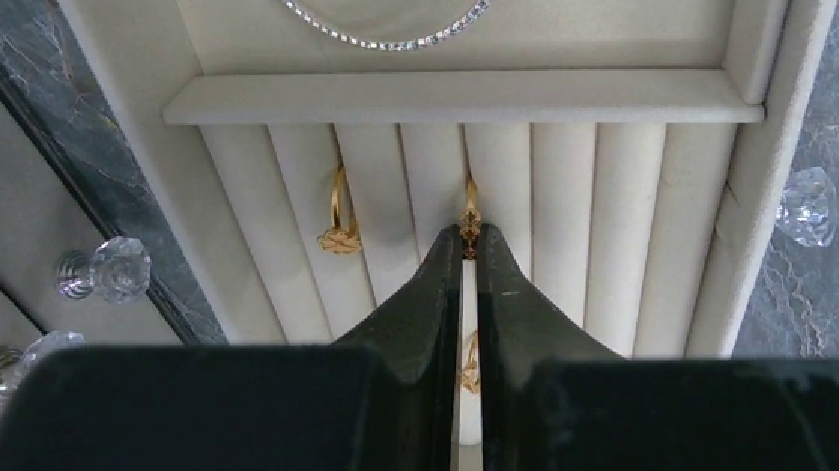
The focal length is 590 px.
Sideways adjustment for the small crystal knob seen at x=116, y=273 (cm)? Round it. Answer in a sentence. Centering the tool tip on the small crystal knob seen at x=116, y=273 calls for a sideways translation of 10cm left.
What's the camera's distance to the small crystal knob seen at x=116, y=273 (cm)? Round it. Answer in a sentence. Relative to the camera, the small crystal knob seen at x=116, y=273 sits at a depth of 16cm.
